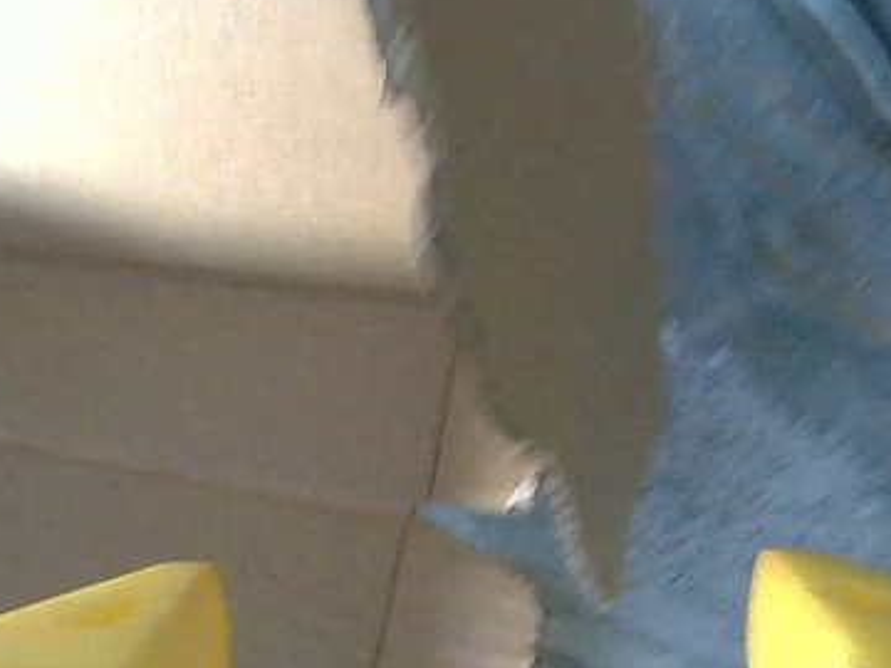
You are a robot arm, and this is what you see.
**how much do we shift the wrist sideways to center the fingers on the metal handle near x=850, y=16
(Unit: cm)**
6 to the right

**How far is the metal handle near x=850, y=16 displaced vertically from the end effector's aim, in the end effector frame, in cm?**
4 up

**Given the gripper's current pointing direction, how far ahead of the fingertips is the metal handle near x=850, y=16, in cm? Just the number.**
9

